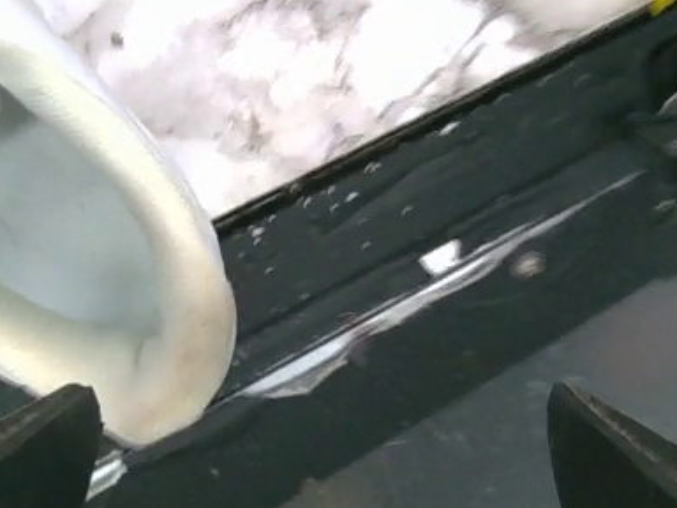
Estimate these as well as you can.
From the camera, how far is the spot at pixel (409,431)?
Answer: 14.2 in
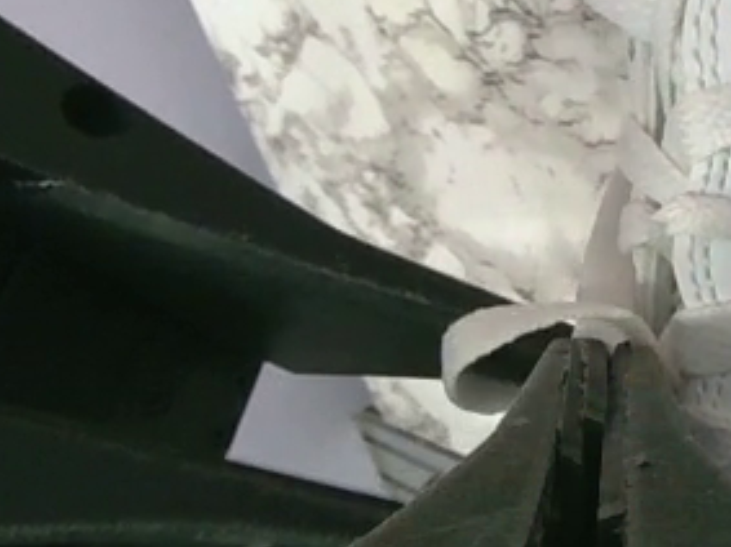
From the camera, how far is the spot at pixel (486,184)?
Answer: 16.1 in
